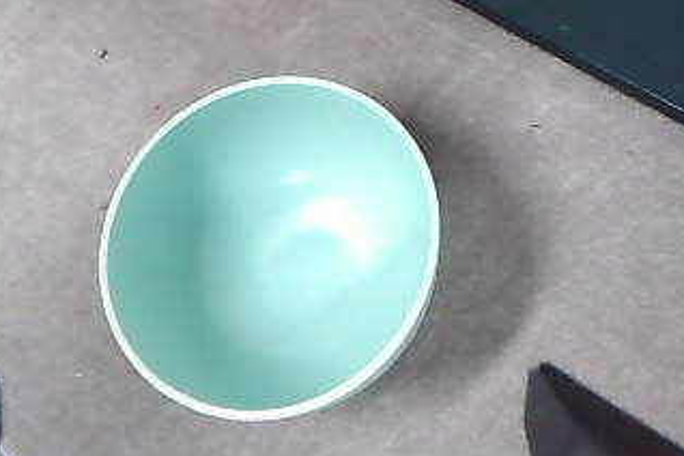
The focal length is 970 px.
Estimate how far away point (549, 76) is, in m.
0.37
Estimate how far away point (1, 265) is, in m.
0.42
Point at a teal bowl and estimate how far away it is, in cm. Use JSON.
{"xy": [272, 233], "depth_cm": 38.3}
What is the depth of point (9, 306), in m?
0.41
